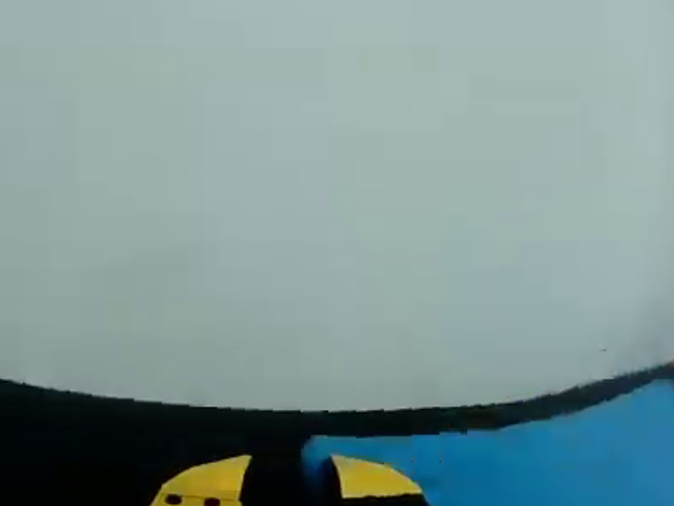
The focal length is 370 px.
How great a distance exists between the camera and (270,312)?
151 millimetres

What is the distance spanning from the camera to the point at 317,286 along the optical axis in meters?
0.158

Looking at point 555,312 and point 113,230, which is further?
point 555,312

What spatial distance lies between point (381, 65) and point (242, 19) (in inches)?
2.44

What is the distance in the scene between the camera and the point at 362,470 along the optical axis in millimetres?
94

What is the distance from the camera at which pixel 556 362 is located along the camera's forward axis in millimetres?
240

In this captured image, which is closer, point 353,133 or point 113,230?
point 113,230

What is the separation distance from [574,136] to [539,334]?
139 mm

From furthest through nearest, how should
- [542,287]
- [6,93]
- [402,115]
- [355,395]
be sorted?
1. [542,287]
2. [355,395]
3. [402,115]
4. [6,93]

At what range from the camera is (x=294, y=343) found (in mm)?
160

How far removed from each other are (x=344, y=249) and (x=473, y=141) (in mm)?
91

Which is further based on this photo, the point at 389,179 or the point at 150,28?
the point at 389,179

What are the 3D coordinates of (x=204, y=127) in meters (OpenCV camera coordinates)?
(-0.047, -0.047, 0.123)

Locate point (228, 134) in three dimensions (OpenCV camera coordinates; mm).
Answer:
(-39, -45, 128)

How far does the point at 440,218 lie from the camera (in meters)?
0.178

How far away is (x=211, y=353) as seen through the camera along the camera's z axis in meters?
0.144

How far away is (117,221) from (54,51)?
7.6 centimetres

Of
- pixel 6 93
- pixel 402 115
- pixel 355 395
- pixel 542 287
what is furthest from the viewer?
pixel 542 287

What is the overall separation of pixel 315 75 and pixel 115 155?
0.083 m

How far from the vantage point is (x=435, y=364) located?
196mm

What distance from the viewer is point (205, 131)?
12.4 centimetres

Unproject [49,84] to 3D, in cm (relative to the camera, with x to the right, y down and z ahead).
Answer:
(-10.2, -6.9, 9.6)

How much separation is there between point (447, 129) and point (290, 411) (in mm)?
158
